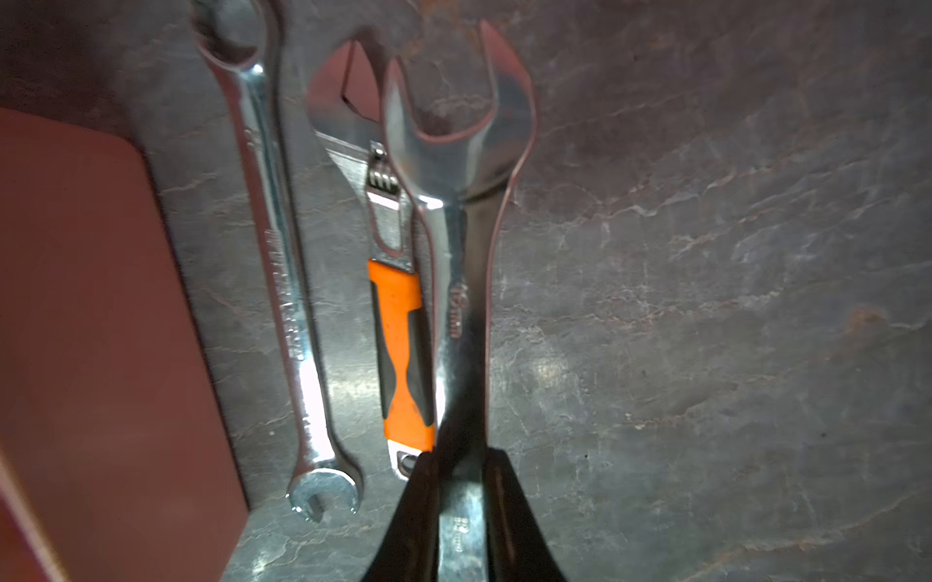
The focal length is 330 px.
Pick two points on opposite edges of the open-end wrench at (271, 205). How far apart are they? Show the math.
Real size ≈ 22.5 cm
Endpoints: (239, 46), (330, 494)
Size in the image = √((330 - 239)² + (494 - 46)²) = 457 px
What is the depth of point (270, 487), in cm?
20.4
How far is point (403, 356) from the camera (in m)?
0.17
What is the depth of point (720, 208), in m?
0.16
